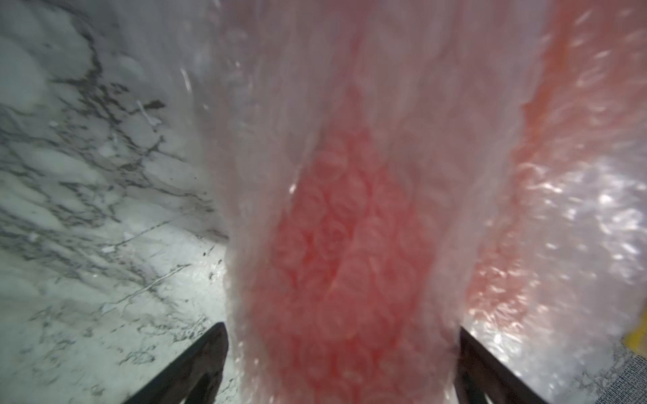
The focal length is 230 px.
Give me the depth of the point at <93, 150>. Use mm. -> 89 mm.
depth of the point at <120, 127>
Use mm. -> 89 mm.
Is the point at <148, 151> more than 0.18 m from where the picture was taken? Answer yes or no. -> No.
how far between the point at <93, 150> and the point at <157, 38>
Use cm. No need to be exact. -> 5 cm.
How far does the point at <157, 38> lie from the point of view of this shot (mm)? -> 84 mm.
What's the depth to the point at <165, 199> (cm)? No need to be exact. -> 10 cm.
